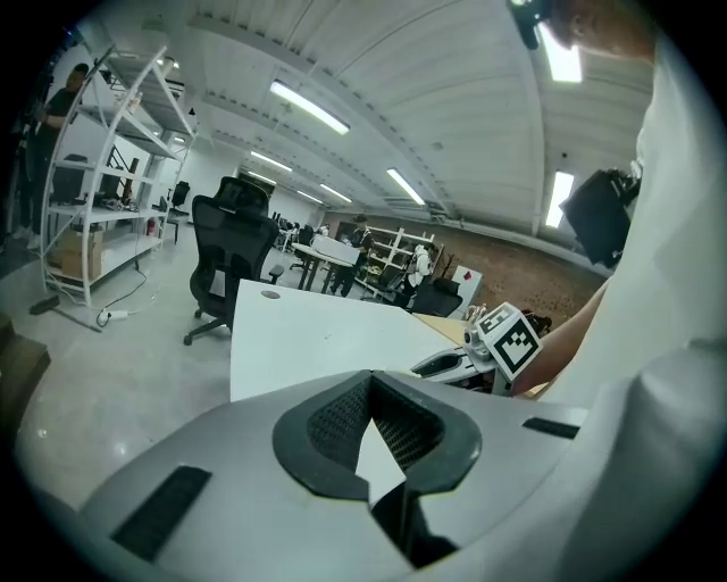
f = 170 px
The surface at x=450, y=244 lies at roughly 406.7 cm from the camera.
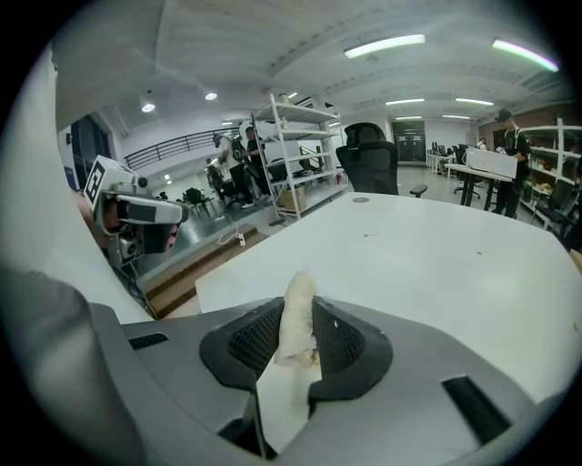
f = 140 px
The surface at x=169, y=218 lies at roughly 13.3 cm from the camera.
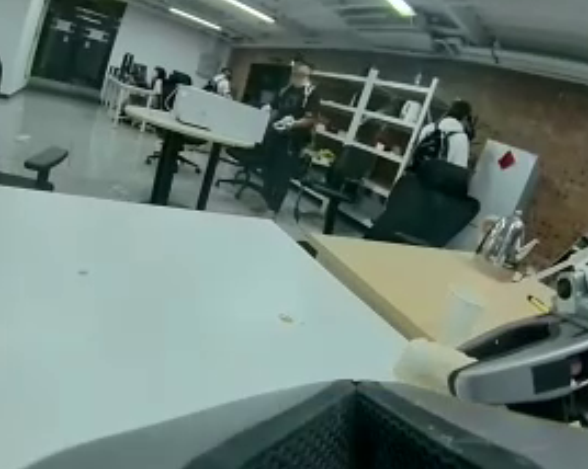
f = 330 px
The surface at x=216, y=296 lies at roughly 42.3 cm from the camera.
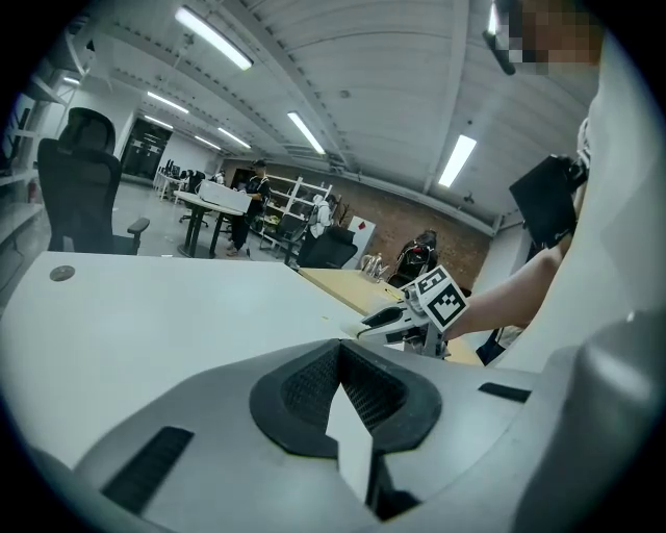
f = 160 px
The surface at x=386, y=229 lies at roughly 371.4 cm from the camera.
